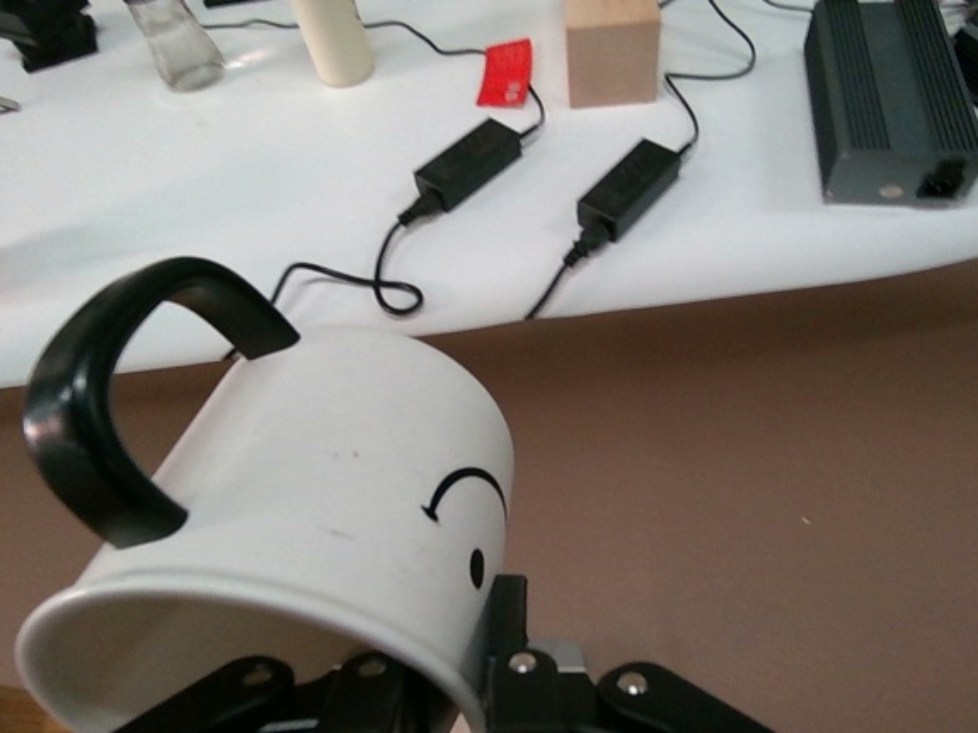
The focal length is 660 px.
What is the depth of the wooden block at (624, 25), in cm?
64.6
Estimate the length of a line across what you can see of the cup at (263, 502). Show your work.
True size ≈ 9.2 cm
Endpoints: (59, 496), (507, 510)
Size in the image = √((507 - 59)² + (510 - 496)²) = 448 px
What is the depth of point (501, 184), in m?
0.66
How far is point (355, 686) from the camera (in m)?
0.11
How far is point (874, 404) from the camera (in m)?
0.48
